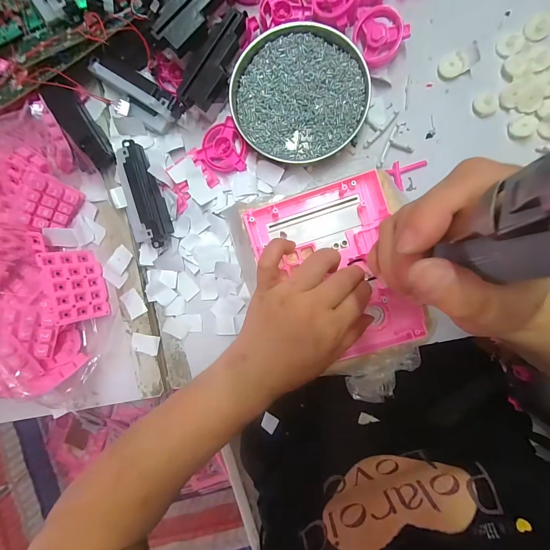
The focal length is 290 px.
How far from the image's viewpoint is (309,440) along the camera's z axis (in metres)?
0.38

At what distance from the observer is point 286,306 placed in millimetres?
225

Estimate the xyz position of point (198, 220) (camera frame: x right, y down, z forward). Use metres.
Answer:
(-0.085, -0.061, 0.320)

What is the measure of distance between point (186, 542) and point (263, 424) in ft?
2.09

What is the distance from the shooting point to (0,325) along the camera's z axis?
27.3cm

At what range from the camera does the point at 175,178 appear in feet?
1.03

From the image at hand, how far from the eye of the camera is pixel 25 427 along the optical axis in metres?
0.97

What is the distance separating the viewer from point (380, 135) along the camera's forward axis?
0.30 m

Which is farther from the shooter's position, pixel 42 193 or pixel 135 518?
pixel 42 193

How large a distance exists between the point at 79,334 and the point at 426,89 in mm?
458

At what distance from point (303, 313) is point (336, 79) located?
0.24 meters

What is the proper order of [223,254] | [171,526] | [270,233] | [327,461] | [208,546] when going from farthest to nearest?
1. [171,526]
2. [208,546]
3. [327,461]
4. [223,254]
5. [270,233]

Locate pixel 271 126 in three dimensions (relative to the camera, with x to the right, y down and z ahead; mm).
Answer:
(-4, -159, 308)

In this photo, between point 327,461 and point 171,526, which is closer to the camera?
point 327,461

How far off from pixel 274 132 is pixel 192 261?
0.17m

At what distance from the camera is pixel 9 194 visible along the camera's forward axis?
0.30 metres

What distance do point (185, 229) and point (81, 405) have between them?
0.23 metres

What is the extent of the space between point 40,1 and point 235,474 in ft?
2.51

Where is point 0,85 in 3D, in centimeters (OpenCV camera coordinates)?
(-27.8, -19.1, 29.2)

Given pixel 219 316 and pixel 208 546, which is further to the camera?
pixel 208 546

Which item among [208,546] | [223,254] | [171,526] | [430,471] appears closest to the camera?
[430,471]

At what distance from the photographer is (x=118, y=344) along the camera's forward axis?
32.1 cm

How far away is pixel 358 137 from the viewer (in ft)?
1.01
